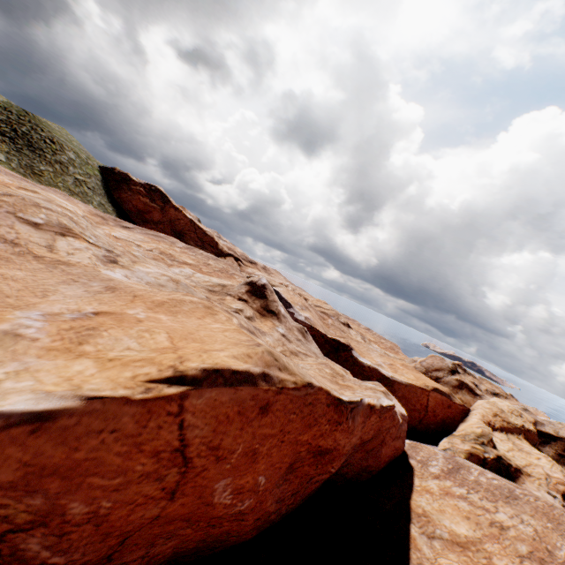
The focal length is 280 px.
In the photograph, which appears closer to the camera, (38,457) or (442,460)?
(38,457)

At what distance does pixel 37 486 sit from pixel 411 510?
62.2ft

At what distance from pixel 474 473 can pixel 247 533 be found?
16460 millimetres

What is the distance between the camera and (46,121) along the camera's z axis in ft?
149

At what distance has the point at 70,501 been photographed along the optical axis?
5.57m

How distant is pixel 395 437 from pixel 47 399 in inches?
786

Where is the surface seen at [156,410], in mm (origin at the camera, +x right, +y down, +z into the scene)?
(-2693, 2731, 6047)

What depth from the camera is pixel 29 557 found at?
18.8ft

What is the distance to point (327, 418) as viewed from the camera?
10.4 m

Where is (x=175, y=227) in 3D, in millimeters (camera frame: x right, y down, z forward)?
(-18533, -9534, 48812)

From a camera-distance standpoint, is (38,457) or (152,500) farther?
(152,500)

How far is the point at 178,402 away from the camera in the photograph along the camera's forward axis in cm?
636

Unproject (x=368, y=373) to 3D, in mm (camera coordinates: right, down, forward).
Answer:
(9222, 9789, 30266)

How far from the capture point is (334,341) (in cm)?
3172

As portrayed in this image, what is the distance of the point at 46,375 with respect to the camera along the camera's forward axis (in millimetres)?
5719

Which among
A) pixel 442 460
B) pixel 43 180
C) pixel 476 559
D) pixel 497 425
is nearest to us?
pixel 476 559

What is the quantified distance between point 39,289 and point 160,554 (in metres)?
9.45

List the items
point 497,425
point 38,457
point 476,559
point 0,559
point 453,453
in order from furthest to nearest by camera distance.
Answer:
point 497,425
point 453,453
point 476,559
point 0,559
point 38,457

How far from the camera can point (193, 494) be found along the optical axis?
24.6 feet

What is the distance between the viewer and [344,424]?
11367 millimetres

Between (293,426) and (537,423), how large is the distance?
1768 inches

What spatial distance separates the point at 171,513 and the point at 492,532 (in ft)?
57.0

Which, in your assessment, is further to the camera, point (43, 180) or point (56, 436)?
point (43, 180)
